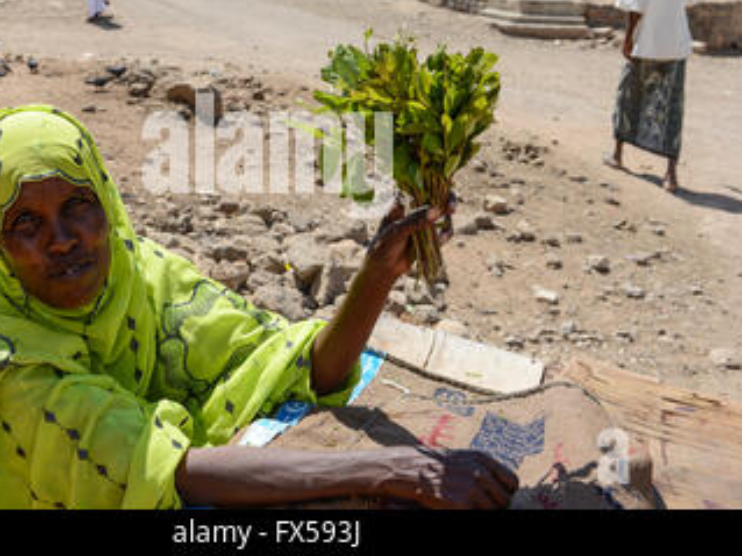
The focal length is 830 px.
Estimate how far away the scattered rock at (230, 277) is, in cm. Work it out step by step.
Edge pixels: (210, 272), (250, 272)
Real span ≈ 20.8 cm
Apparent span = 250 - 210 = 40 px
Depth = focal length * real span / apparent span = 830 * 20.8 / 40 = 431.6 cm
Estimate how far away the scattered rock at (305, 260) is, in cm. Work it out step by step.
Edge pixels: (305, 233), (305, 287)
Real span ≈ 29.4 cm
Apparent span = 287 - 233 = 54 px
Depth = focal length * real span / apparent span = 830 * 29.4 / 54 = 451.9 cm
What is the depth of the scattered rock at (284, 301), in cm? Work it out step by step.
Edge pixels: (254, 289), (310, 312)
Real span ≈ 30.0 cm
Apparent span = sqrt((310 - 254)^2 + (312 - 289)^2) = 61 px
Depth = focal length * real span / apparent span = 830 * 30.0 / 61 = 408.2 cm
